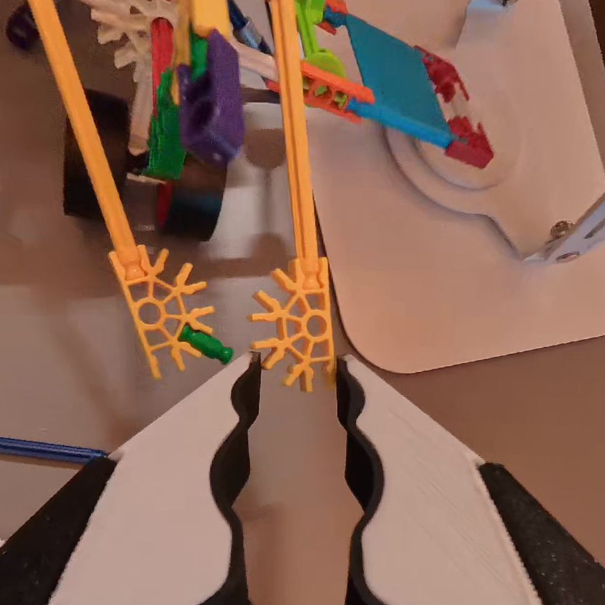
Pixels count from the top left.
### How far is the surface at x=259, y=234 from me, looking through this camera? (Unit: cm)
About 24.1 cm

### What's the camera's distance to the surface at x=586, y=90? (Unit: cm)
About 31.9 cm

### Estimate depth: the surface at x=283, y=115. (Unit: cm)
About 15.1 cm

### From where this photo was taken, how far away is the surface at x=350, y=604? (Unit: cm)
About 7.0 cm

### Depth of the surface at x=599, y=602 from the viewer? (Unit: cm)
About 6.1 cm

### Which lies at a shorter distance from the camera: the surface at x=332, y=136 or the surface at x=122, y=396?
The surface at x=122, y=396

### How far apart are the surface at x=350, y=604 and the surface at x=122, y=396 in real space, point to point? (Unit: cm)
About 15.5 cm

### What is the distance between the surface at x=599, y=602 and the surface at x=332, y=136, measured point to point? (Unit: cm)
About 23.3 cm

